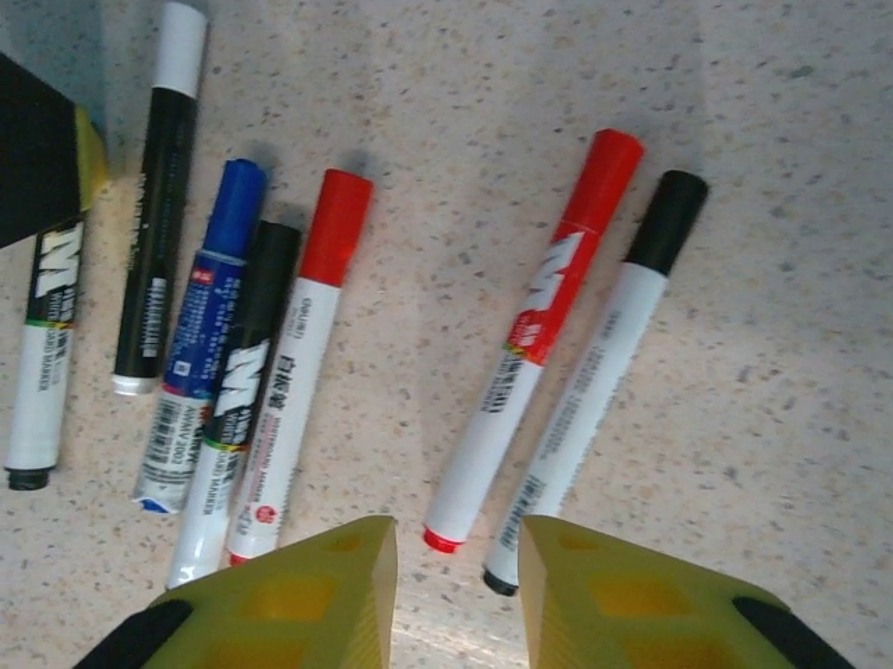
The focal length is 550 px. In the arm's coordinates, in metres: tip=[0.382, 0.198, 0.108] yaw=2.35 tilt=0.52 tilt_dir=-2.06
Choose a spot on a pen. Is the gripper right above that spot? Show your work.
Pen: pixel (680, 194)
Where the gripper would land: (500, 457)
Offset right in the picture ≈ 0.055 m
Offset up in the picture ≈ 0.080 m
Picture right, in the arm's axes = (cos(yaw), sin(yaw)) = (cos(2.35), sin(2.35)) = (-0.703, 0.711)
Picture up, in the arm's axes = (-sin(yaw), cos(yaw)) = (-0.711, -0.703)
Move = offset right × picture right + offset up × picture up = 0.055 × (-0.703, 0.711) + 0.080 × (-0.711, -0.703) = (-0.096, -0.017) m
Target = tip + move = (0.382, 0.198) + (-0.096, -0.017) = (0.286, 0.181) m
Distance to move = √((-0.096)² + (-0.017)²) = 0.097 m
Lined up (within 0.02 m)? 0.097 ≥ 0.02, so no
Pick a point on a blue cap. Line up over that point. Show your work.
Blue cap: pixel (240, 195)
Where the gripper would land: (500, 457)
Offset right in the picture ≈ -0.090 m
Offset up in the picture ≈ 0.090 m
Picture right, in the arm's axes = (cos(yaw), sin(yaw)) = (cos(2.35), sin(2.35)) = (-0.703, 0.711)
Picture up, in the arm's axes = (-sin(yaw), cos(yaw)) = (-0.711, -0.703)
Move = offset right × picture right + offset up × picture up = -0.090 × (-0.703, 0.711) + 0.090 × (-0.711, -0.703) = (-0.001, -0.127) m
Target = tip + move = (0.382, 0.198) + (-0.001, -0.127) = (0.381, 0.071) m
Distance to move = √((-0.001)² + (-0.127)²) = 0.127 m
Lined up before moving (within 0.02 m)? 0.127 ≥ 0.02, so no
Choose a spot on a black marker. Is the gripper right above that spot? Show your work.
Black marker: pixel (165, 152)
Where the gripper would land: (500, 457)
Offset right in the picture ≈ -0.120 m
Offset up in the picture ≈ 0.109 m
Picture right, in the arm's axes = (cos(yaw), sin(yaw)) = (cos(2.35), sin(2.35)) = (-0.703, 0.711)
Picture up, in the arm's axes = (-sin(yaw), cos(yaw)) = (-0.711, -0.703)
Move = offset right × picture right + offset up × picture up = -0.120 × (-0.703, 0.711) + 0.109 × (-0.711, -0.703) = (0.007, -0.162) m
Target = tip + move = (0.382, 0.198) + (0.007, -0.162) = (0.389, 0.036) m
Distance to move = √(0.007² + (-0.162)²) = 0.162 m
Lined up (within 0.02 m)? 0.162 ≥ 0.02, so no
